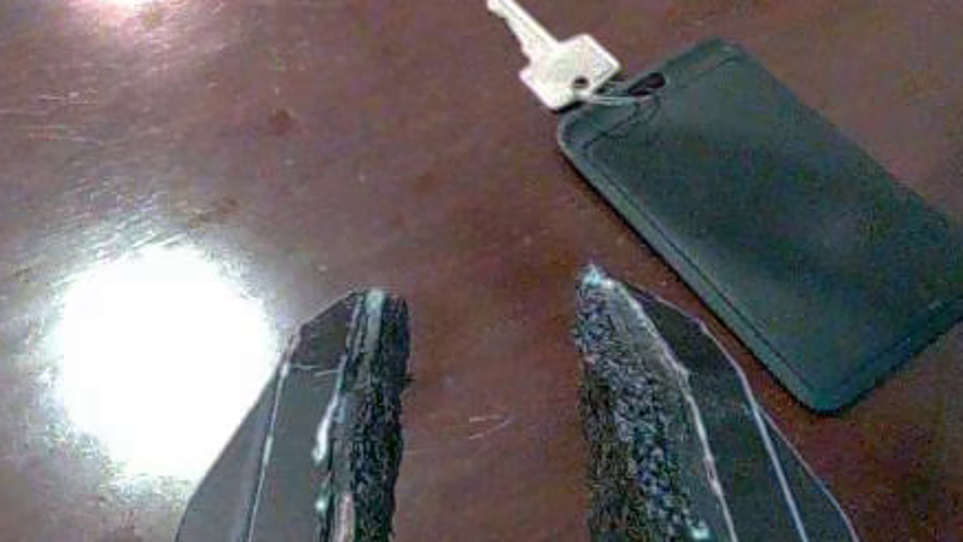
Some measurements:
For it to be horizontally centred in the picture, the black rectangular fob would have to travel to the left.
In camera directions, the black rectangular fob at column 776, row 217 must be moved to the key at column 554, row 56 by 5 cm to the left, 5 cm up and 4 cm forward.
